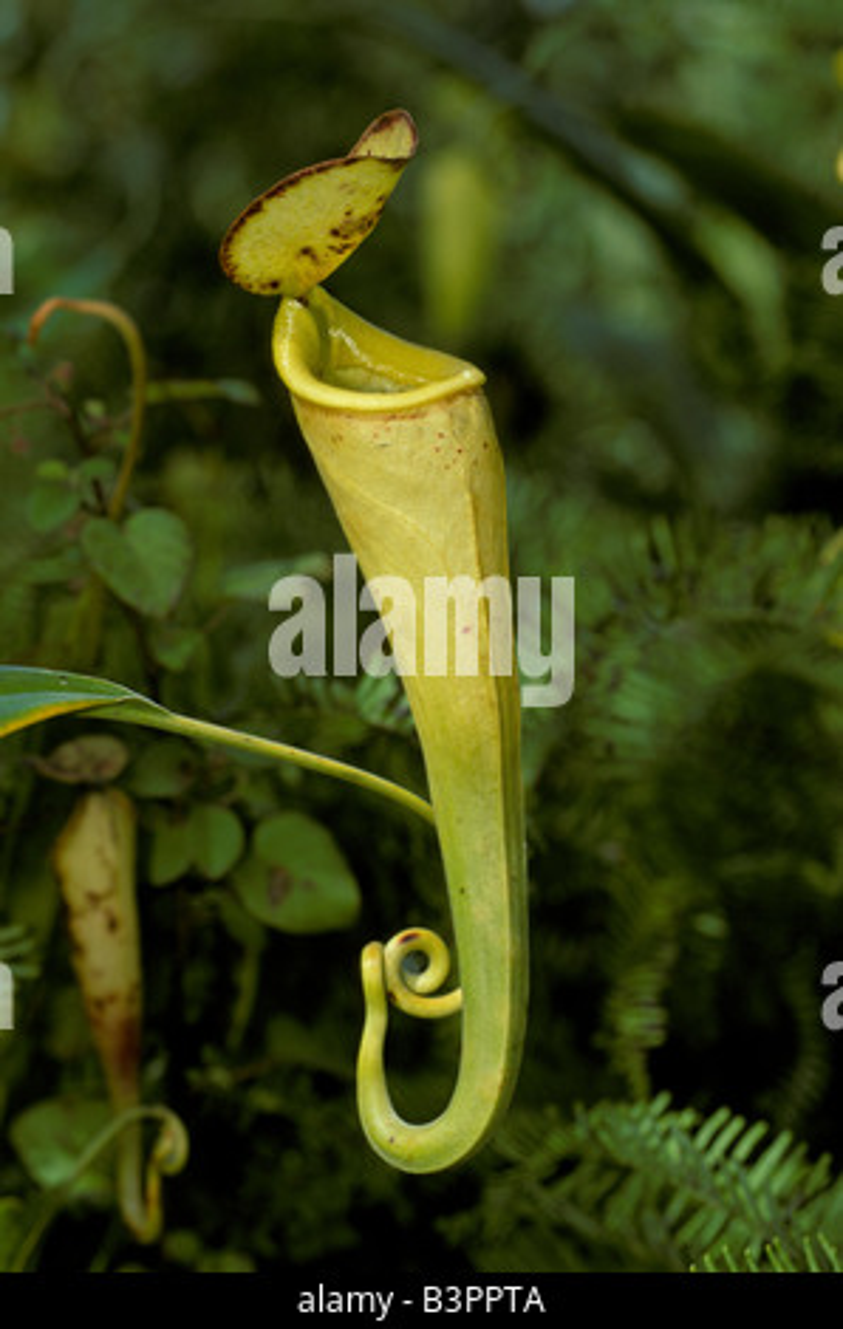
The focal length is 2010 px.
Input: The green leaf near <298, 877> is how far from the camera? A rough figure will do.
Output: Estimated at 48 cm.
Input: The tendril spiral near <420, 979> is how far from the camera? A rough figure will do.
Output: Estimated at 41 cm.
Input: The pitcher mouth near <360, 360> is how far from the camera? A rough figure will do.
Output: Estimated at 43 cm.
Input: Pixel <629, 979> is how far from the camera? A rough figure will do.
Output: Estimated at 56 cm.
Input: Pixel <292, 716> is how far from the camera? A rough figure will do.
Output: Estimated at 52 cm.
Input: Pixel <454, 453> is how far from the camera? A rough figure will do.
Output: Estimated at 39 cm.
